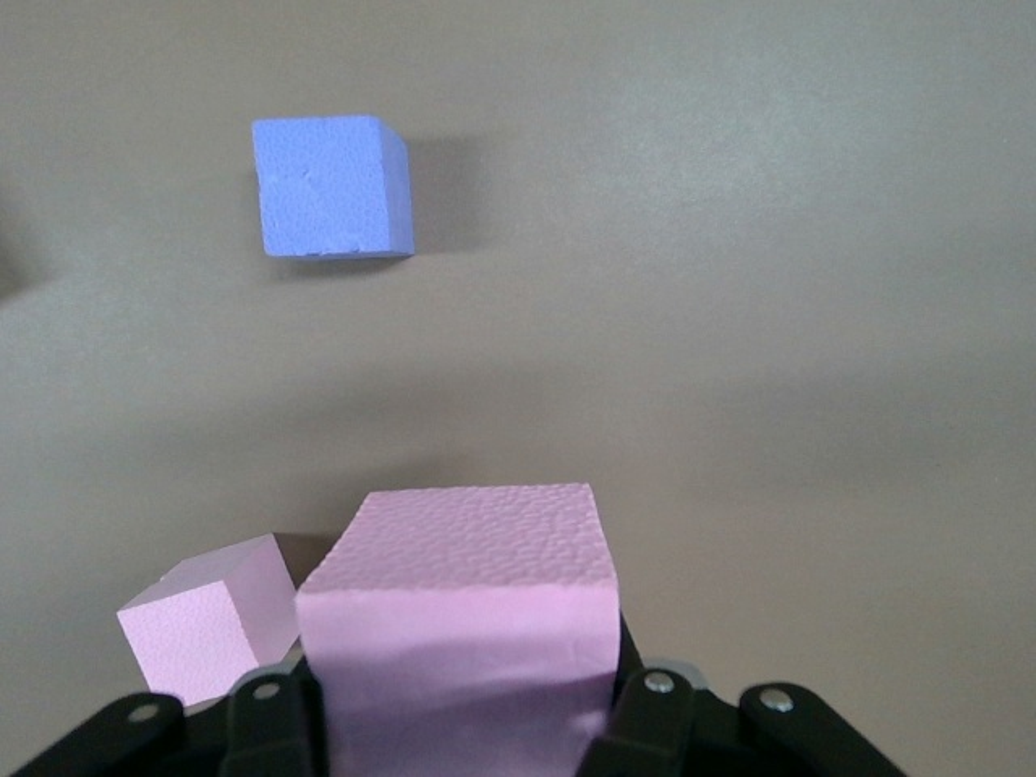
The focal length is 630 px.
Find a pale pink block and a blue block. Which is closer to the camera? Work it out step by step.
Pale pink block: pixel (214, 622), depth: about 30.9 cm
Blue block: pixel (332, 170), depth: about 27.2 cm
Compare the depths: 27.2 < 30.9
Closer: blue block
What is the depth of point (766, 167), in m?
0.325
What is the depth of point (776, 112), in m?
0.320
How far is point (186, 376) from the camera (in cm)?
35.1
